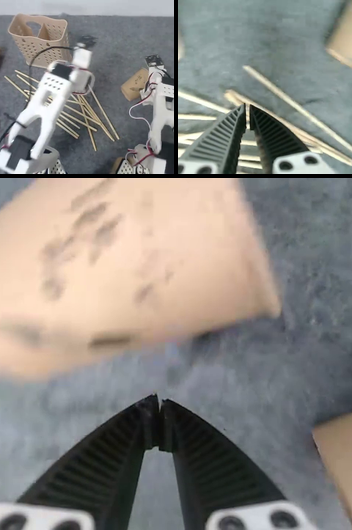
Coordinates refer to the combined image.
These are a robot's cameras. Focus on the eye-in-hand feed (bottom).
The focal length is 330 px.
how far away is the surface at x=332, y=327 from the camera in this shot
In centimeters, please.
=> about 15.2 cm
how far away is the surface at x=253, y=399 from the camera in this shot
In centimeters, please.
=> about 16.2 cm
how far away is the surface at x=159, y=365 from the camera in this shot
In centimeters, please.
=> about 15.7 cm
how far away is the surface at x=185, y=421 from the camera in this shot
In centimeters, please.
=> about 11.5 cm
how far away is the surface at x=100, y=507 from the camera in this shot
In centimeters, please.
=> about 8.0 cm
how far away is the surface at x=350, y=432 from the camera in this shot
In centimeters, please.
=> about 13.8 cm
